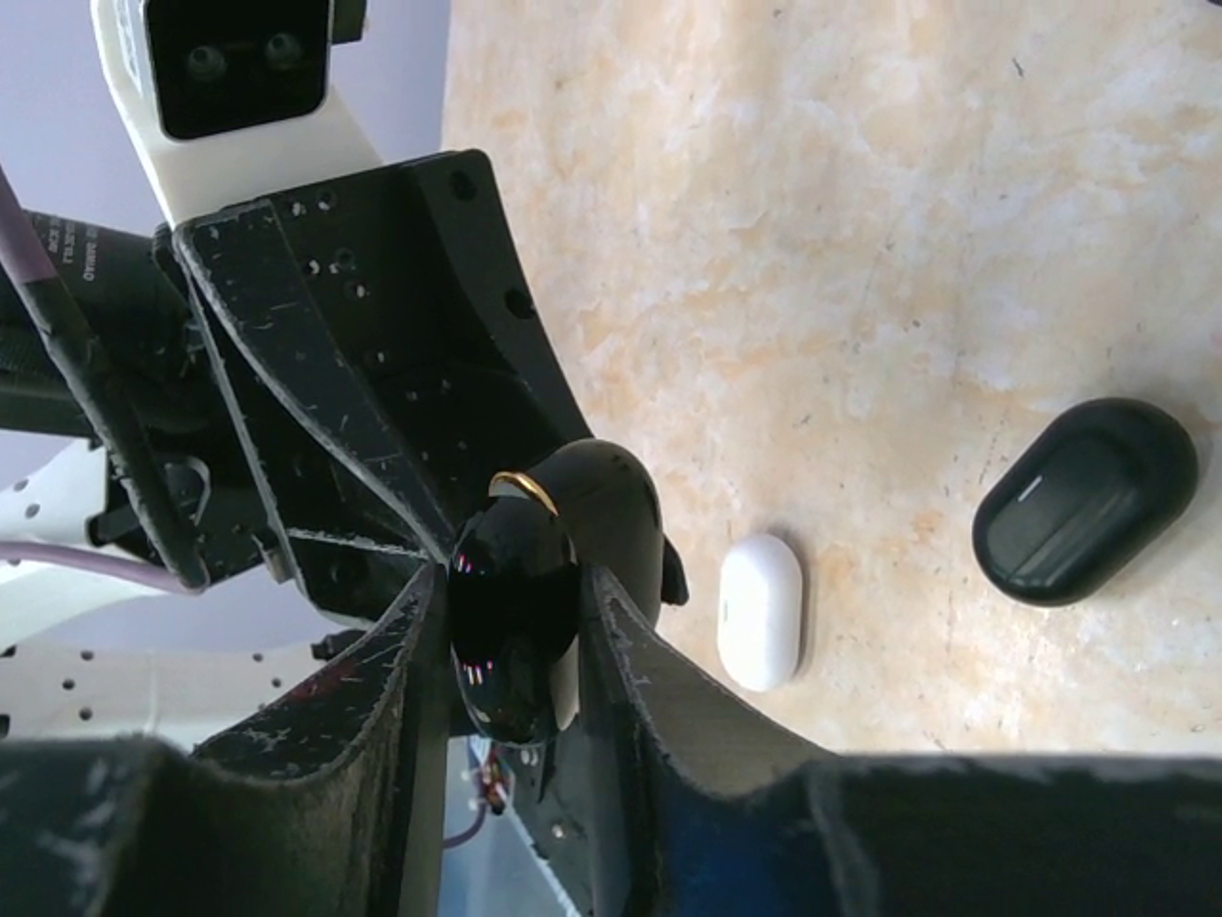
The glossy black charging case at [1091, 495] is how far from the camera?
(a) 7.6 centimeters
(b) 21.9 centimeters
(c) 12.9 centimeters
b
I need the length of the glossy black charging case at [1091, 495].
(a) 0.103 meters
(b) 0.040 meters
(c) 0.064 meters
c
